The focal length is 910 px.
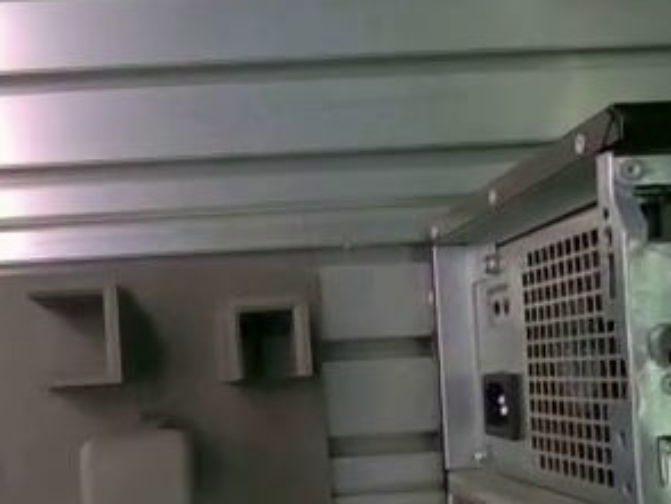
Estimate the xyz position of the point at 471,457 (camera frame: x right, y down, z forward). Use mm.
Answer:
(54, 82, 365)

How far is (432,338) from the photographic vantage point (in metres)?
0.38

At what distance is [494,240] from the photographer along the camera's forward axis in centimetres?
35.0

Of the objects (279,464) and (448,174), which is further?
(448,174)

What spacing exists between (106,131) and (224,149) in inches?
1.97

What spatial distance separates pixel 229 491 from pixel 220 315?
0.07 m

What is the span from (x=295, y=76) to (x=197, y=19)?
0.05 metres

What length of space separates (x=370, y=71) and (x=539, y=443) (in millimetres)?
174

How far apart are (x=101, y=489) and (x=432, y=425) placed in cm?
19.0

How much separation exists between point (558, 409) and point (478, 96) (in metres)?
0.16

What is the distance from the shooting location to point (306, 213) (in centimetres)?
38.4

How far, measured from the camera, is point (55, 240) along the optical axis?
0.37 m

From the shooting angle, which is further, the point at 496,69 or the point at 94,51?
the point at 496,69

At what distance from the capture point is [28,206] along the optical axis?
1.201ft

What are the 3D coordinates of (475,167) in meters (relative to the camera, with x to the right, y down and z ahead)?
(0.058, -0.035, 0.398)

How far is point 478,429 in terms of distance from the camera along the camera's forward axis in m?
0.37

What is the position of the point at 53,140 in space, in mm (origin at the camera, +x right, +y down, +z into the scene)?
(-117, -47, 371)

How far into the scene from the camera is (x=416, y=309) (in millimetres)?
385

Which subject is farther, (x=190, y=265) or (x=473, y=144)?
(x=473, y=144)

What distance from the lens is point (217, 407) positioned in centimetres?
36.0

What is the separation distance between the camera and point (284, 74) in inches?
15.37
